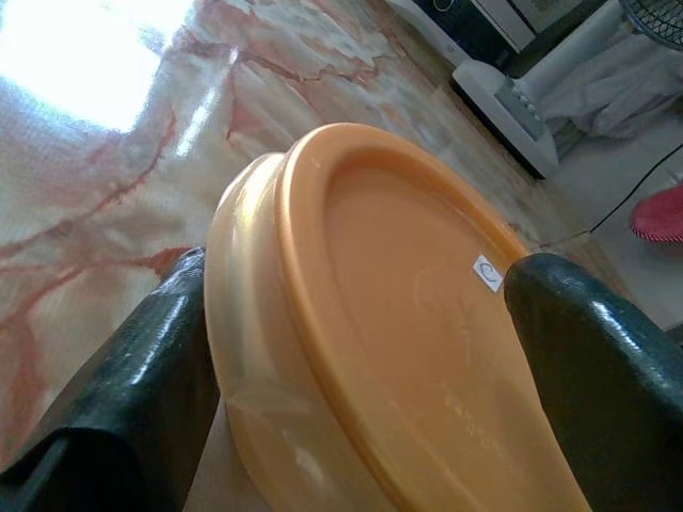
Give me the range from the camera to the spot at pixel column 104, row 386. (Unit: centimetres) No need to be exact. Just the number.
6

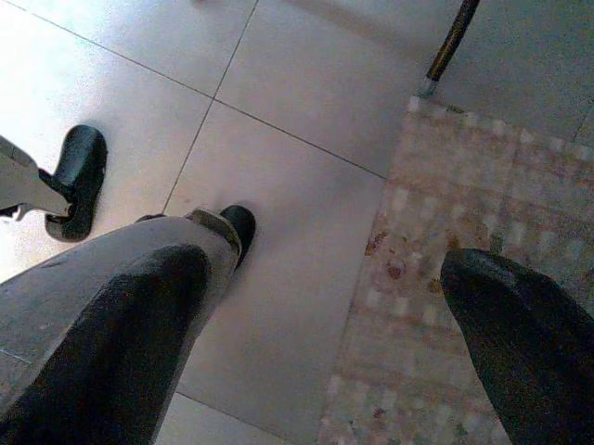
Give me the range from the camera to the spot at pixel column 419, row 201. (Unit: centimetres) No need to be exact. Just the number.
62

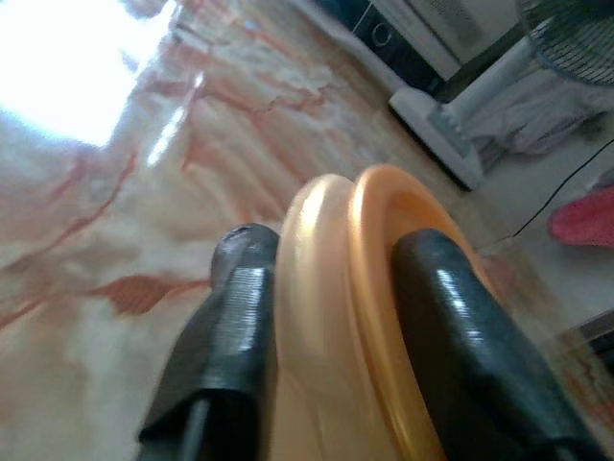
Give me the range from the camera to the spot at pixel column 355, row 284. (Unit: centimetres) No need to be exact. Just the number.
8

